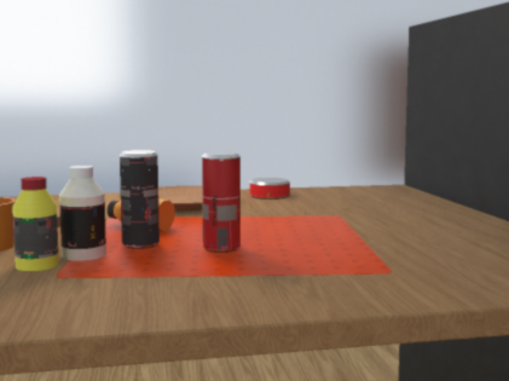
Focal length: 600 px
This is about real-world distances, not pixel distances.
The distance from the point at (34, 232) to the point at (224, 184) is 25 centimetres.
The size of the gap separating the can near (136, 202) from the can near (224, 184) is 7 centimetres.
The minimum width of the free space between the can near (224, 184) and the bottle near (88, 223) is 13 centimetres.
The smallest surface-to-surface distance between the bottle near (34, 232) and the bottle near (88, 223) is 1 centimetre.
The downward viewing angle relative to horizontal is 9°.
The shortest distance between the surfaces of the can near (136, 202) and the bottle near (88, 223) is 3 centimetres.
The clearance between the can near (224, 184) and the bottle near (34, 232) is 19 centimetres.
